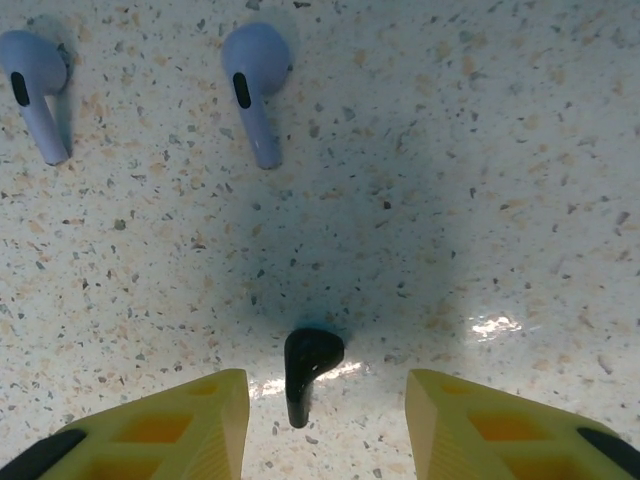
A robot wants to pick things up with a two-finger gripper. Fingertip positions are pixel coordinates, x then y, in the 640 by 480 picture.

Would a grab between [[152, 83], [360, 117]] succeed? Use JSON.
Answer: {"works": true}

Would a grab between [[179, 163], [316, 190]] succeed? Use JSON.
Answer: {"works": false, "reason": "slips"}

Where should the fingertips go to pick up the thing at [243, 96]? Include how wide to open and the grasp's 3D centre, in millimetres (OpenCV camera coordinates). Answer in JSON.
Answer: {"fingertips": [[185, 91], [327, 111]], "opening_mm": 37, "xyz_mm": [-17, -36, 99]}

